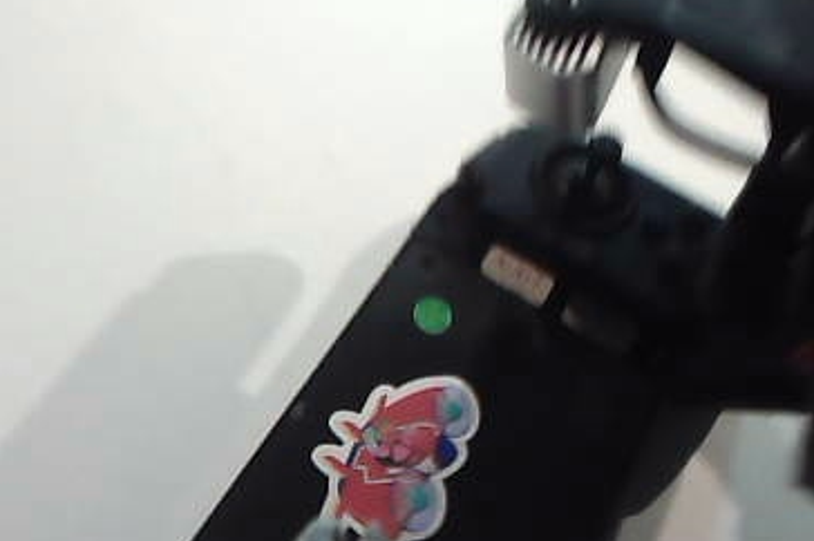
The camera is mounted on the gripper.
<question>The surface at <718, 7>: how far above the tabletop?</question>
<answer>It's 123 mm up.</answer>
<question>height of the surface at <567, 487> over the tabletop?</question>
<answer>It's 33 mm up.</answer>
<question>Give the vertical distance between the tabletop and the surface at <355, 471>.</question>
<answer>It's 29 mm up.</answer>
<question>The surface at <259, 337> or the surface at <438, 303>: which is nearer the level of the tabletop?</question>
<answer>The surface at <259, 337> is lower.</answer>
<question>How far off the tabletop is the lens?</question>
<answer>The camera is at 259 mm.</answer>
